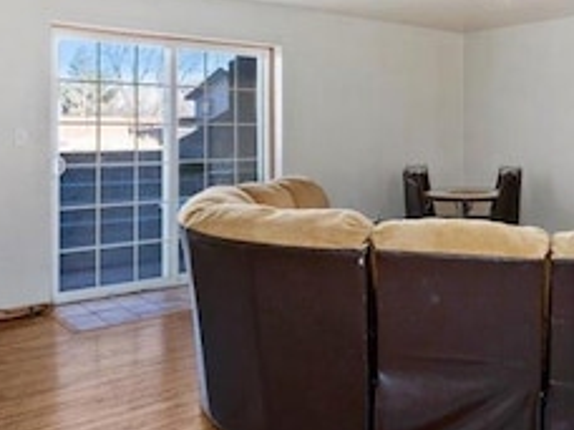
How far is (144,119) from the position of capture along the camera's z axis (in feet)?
19.6

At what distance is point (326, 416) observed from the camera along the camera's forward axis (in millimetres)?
2869

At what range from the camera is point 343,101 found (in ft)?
22.2

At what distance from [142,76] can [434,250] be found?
13.1 feet

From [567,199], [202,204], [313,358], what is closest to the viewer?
[313,358]

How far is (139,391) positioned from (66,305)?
204cm

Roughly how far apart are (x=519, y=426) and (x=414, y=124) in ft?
16.7

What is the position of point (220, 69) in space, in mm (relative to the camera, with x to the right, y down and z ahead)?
(-545, -1332, 6266)

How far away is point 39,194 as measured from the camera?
5517mm

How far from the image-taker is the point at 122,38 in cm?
578

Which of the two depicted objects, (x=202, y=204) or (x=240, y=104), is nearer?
(x=202, y=204)

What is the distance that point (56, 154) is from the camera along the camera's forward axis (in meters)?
5.59

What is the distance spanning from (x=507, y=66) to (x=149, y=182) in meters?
3.81

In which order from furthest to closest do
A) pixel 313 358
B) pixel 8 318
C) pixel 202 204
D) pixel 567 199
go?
pixel 567 199, pixel 8 318, pixel 202 204, pixel 313 358

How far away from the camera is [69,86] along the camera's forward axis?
5638mm

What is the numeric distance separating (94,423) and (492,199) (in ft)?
12.1

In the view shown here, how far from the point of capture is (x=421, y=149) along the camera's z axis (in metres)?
7.40

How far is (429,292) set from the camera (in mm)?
2563

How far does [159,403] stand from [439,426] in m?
1.59

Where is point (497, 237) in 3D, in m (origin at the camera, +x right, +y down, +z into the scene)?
(0.78, 0.08, 2.45)

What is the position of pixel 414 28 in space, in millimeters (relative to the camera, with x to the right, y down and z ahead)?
(1392, -2034, 7123)

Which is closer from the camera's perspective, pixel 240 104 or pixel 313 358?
pixel 313 358
